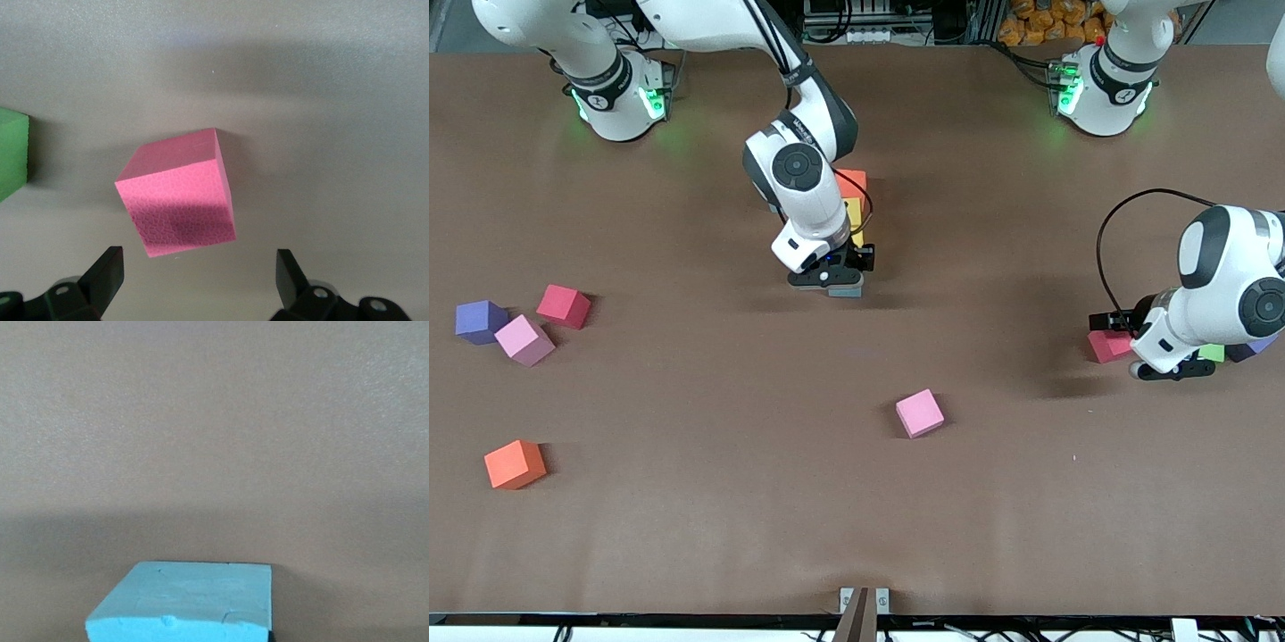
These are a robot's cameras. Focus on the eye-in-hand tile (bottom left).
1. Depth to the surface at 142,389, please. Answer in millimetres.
That's 183 mm.
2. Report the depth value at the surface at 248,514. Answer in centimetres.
17.8 cm from the camera.
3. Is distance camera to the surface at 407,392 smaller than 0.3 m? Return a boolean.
true
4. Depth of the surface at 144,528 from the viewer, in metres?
That's 0.186 m.
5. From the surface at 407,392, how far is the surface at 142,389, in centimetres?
approx 11.7 cm
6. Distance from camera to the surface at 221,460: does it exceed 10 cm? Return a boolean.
true
